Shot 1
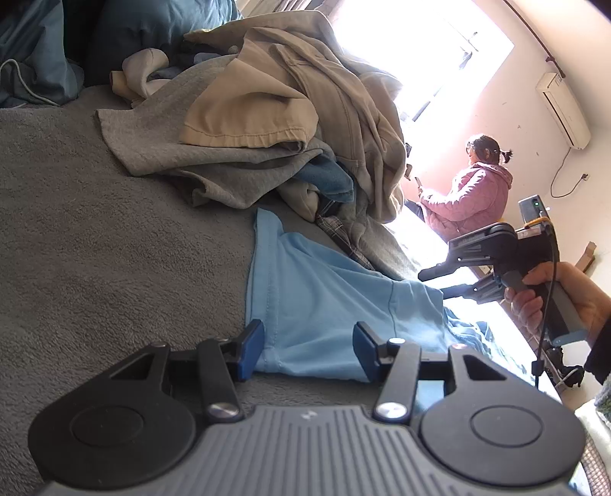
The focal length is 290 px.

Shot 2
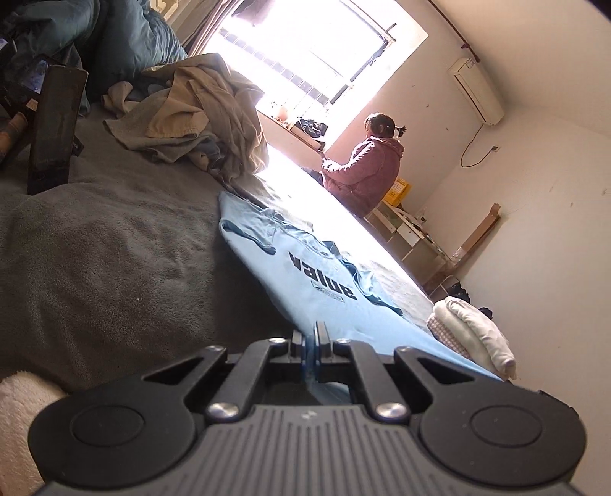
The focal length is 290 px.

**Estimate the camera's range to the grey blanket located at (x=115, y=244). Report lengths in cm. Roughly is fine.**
27 centimetres.

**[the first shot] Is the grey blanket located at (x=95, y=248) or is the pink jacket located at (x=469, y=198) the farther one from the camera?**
The pink jacket.

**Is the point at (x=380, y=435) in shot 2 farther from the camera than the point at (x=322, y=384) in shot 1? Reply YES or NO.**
NO.

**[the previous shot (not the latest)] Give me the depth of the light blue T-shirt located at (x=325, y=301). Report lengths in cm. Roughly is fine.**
21 centimetres.

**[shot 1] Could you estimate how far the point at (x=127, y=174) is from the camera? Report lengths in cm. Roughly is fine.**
19 centimetres.

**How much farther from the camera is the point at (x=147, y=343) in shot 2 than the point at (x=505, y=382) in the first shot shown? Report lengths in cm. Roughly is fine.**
17 centimetres.

